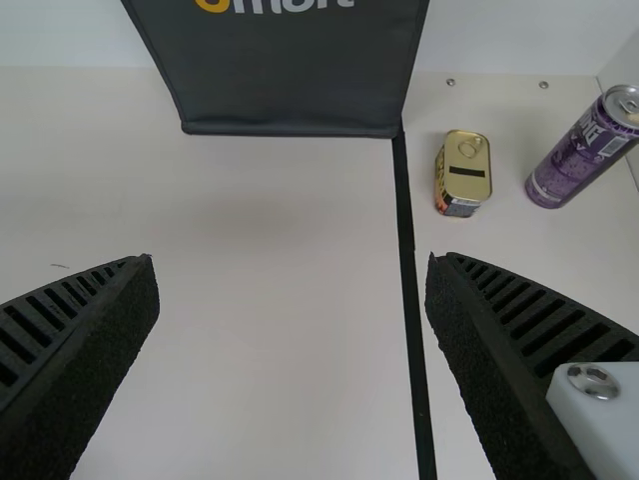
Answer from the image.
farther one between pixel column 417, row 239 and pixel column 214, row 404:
pixel column 417, row 239
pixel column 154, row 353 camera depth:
42.0cm
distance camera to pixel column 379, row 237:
47.9cm
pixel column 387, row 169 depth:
52.0cm
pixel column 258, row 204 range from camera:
49.7cm
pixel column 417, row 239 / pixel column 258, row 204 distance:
20.3cm
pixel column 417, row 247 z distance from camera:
47.4cm
